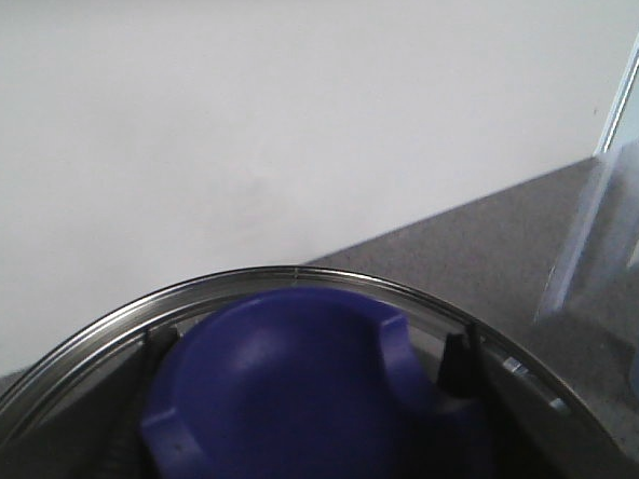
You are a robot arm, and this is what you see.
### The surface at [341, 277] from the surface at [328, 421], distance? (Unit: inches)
roughly 4.1 inches

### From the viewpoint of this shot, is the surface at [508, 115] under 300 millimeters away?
No

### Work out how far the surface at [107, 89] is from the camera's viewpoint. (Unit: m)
Its depth is about 0.316 meters.

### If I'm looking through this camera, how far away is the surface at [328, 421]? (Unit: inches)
Its depth is about 3.8 inches.

